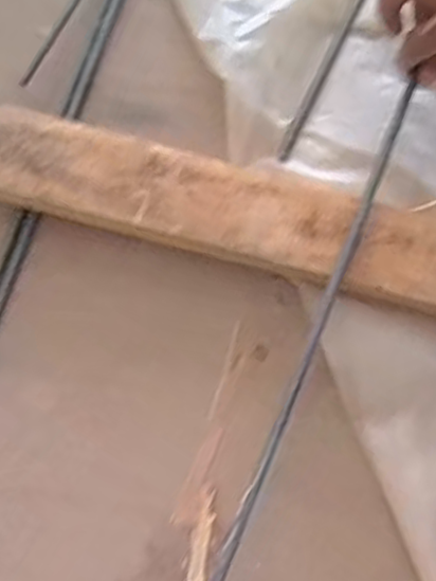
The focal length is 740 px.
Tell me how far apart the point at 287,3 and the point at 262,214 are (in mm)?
158

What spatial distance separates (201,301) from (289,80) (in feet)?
0.536

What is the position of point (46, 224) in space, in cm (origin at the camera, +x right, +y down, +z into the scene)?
(-11.5, -4.5, 51.3)

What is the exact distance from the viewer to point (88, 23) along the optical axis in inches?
20.96

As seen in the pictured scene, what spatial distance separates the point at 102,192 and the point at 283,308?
0.138m

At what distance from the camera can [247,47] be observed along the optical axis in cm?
49.3

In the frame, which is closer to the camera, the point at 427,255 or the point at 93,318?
the point at 427,255

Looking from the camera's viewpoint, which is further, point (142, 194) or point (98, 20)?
point (98, 20)

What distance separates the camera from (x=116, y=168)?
472mm

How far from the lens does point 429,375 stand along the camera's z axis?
451 mm

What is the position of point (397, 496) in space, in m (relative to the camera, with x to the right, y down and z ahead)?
(0.109, 0.124, 0.456)

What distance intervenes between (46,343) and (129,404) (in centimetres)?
6.9

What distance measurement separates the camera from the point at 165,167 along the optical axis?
0.471 metres

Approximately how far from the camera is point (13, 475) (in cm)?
49.3

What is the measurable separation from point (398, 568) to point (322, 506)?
2.32 inches

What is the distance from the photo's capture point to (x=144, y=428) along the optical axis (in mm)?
492

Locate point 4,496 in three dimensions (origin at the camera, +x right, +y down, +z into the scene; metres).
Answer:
(-0.132, 0.127, 0.491)

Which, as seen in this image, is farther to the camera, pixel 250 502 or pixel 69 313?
pixel 69 313

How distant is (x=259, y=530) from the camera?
0.477 metres

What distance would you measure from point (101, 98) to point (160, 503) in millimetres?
277

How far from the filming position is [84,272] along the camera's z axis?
51.0 centimetres
